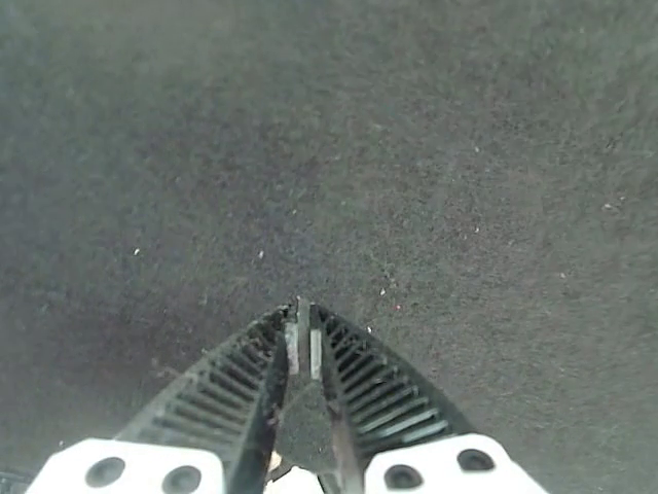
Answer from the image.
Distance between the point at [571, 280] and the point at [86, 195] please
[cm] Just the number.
15.9

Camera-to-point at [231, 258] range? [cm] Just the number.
15.7

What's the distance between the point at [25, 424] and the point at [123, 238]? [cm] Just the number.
10.1

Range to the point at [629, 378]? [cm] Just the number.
16.7

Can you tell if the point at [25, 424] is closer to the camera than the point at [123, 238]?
no

